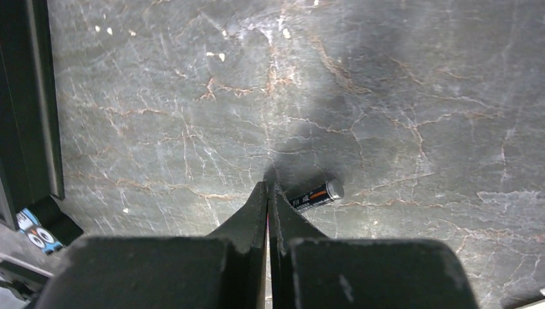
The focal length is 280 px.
1. Relative to the spot at (509, 45), how far back does the spot at (157, 172) sit in millimeters?
87 mm.
2. How far from the camera would you say the spot at (355, 246) is in millimeters?
34 mm.
3. Pick the farther one: the spot at (355, 177) or the spot at (528, 18).
The spot at (355, 177).
4. Which of the spot at (378, 218) and the spot at (470, 190) is at the front, depth-wise?
The spot at (470, 190).
5. Straight-line distance, the spot at (378, 218) to the spot at (528, 18) in millimeters?
96 mm.
6. Give me the direct distance from the spot at (509, 45) to the spot at (157, 172). Answer in millimeters.
180 mm.
